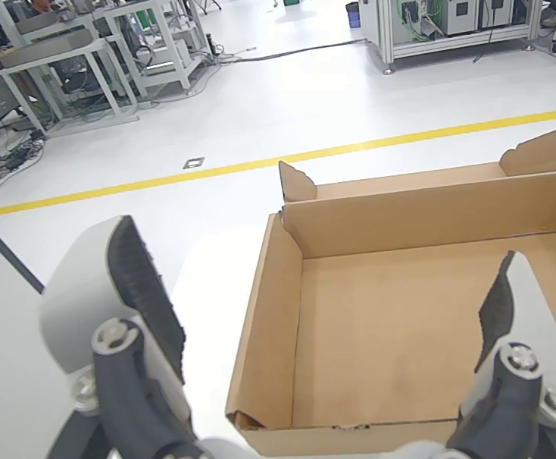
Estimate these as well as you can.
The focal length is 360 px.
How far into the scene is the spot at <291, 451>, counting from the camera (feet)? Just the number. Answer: 0.7
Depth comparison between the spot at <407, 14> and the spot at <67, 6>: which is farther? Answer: spot at <67, 6>
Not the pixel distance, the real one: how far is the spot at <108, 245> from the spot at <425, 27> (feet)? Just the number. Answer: 10.9
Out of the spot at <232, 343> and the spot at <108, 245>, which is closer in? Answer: spot at <108, 245>
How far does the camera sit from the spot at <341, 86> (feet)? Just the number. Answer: 9.2
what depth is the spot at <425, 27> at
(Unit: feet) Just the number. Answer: 9.0
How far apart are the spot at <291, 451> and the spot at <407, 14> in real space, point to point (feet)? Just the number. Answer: 10.5
